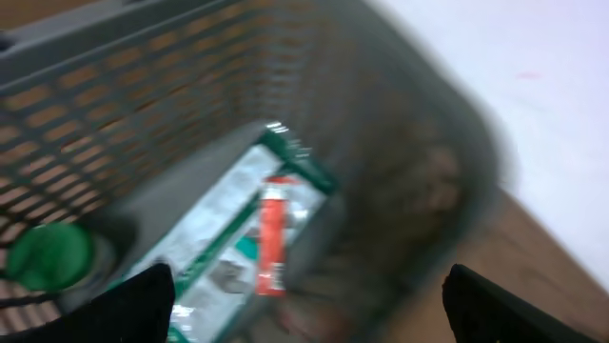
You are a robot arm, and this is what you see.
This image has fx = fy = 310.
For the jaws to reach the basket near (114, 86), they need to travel 0.162 m to the left, 0.023 m up and 0.194 m forward.
